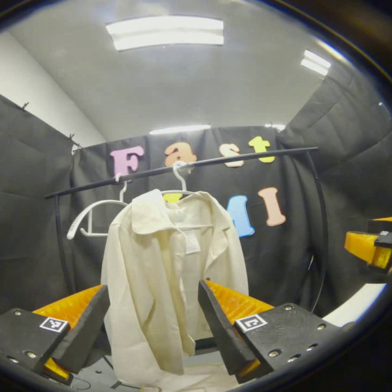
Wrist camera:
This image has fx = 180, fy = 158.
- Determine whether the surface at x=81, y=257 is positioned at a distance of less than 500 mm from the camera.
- no
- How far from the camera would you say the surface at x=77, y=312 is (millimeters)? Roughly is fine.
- The depth of the surface at x=77, y=312 is 72 mm.
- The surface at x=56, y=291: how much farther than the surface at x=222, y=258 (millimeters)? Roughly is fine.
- Relative to the surface at x=222, y=258, the surface at x=56, y=291 is further back by 181 mm.
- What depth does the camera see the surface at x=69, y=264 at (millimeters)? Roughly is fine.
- The surface at x=69, y=264 lies at roughly 876 mm from the camera.
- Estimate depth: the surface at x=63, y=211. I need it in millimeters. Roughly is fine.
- The surface at x=63, y=211 has a depth from the camera of 943 mm.
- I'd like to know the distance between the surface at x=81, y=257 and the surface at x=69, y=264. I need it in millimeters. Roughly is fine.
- The distance from the surface at x=81, y=257 to the surface at x=69, y=264 is 118 mm.
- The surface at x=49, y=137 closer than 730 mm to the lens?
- no
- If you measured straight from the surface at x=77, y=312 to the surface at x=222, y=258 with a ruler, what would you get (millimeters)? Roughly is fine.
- Between the surface at x=77, y=312 and the surface at x=222, y=258, the distance is 470 mm.
